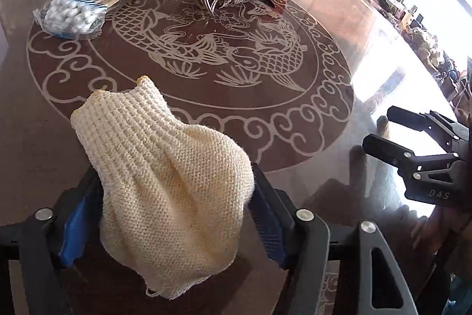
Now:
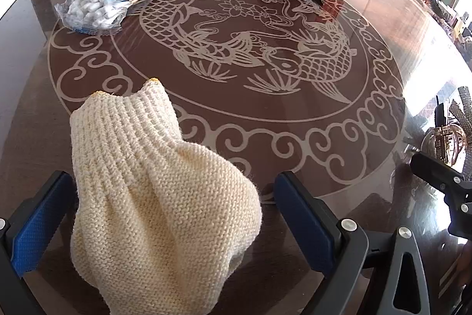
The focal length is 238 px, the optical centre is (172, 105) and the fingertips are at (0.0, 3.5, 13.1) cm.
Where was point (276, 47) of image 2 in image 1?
[237, 46]
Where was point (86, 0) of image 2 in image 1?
[64, 6]
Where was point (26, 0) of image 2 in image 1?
out of view
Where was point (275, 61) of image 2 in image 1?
[237, 59]
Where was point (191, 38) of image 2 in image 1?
[162, 41]
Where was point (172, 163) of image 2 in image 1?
[184, 142]
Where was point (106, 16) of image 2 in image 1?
[85, 21]
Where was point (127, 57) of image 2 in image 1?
[106, 59]
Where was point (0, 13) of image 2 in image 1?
out of view
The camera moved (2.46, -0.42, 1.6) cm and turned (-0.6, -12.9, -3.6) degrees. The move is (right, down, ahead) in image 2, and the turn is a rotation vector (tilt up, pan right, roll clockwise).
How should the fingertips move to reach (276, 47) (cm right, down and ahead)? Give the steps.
Same point in image 1: (237, 46)
Lens distortion: too large to triangulate
Depth by eye ≈ 17.2 cm
Right of the camera ≈ 8.3 cm
Down from the camera ≈ -4.6 cm
Offset = (right, down, depth) - fingertips = (8.3, -4.6, 17.2) - (0.0, 3.5, 13.1) = (8.3, -8.1, 4.1) cm
Is that point where the fingertips would close? no
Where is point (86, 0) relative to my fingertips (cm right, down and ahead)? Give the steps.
Same point in image 1: (64, 6)
Lens distortion: too large to triangulate
Depth by eye ≈ 16.1 cm
Right of the camera ≈ -6.5 cm
Down from the camera ≈ -8.0 cm
Offset = (right, down, depth) - fingertips = (-6.5, -8.0, 16.1) - (0.0, 3.5, 13.1) = (-6.5, -11.5, 3.0) cm
Is that point where the fingertips would close? no
